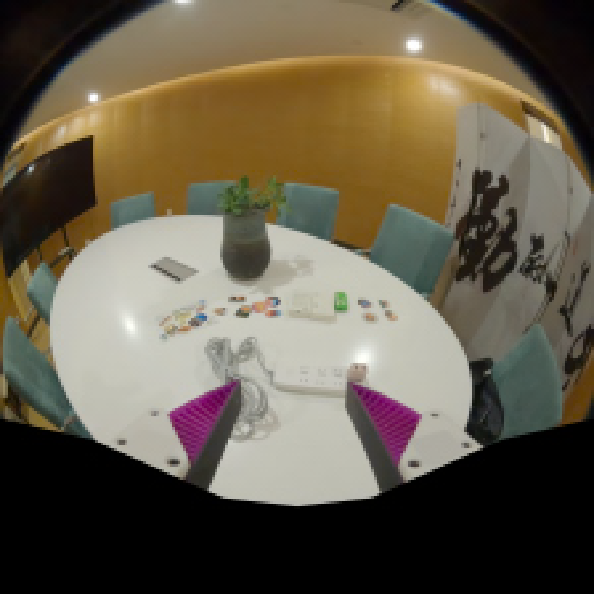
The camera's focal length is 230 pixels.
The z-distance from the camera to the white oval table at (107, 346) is 0.56 m.
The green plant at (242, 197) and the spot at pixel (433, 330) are 0.81 m apart.
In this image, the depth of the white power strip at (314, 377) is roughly 0.53 m.
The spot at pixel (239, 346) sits 0.64 m from the camera.
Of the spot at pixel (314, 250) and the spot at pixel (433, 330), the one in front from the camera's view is the spot at pixel (433, 330).
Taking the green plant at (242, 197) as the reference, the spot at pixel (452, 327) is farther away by 0.69 m.
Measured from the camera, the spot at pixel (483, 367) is 0.64 m away.
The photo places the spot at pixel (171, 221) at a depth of 1.54 m.
